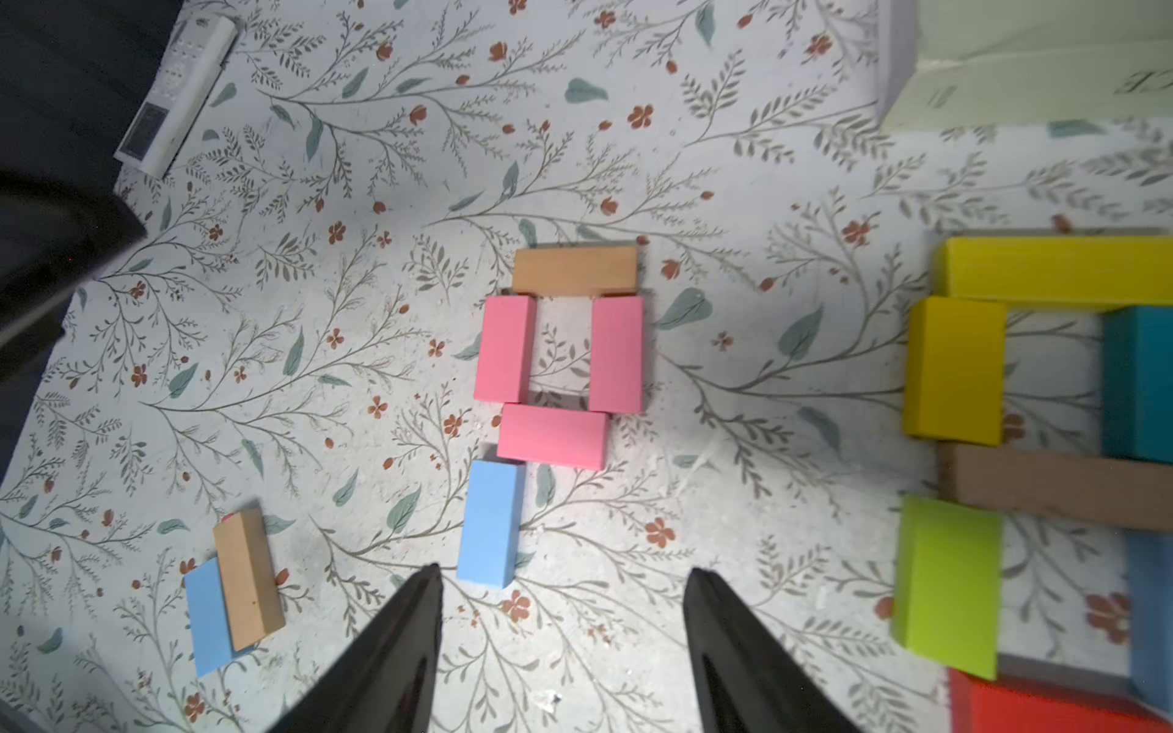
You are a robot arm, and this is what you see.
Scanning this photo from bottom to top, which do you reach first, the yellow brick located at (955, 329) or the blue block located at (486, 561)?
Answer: the blue block
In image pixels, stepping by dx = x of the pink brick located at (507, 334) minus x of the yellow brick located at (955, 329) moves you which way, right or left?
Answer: left
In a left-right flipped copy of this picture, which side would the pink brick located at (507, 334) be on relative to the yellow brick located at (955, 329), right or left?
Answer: right
